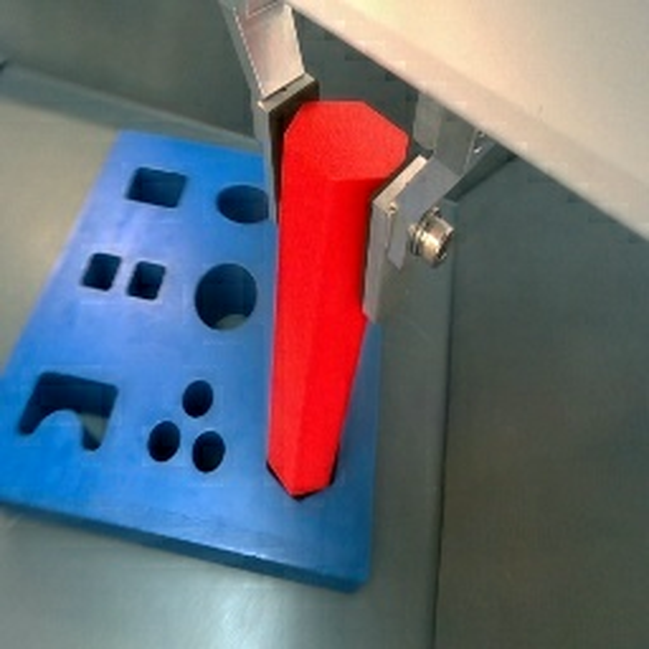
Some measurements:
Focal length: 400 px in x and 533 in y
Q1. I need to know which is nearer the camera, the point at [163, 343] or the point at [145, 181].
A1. The point at [163, 343]

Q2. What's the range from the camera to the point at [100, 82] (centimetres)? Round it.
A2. 42 centimetres

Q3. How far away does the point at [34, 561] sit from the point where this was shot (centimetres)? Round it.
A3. 24 centimetres

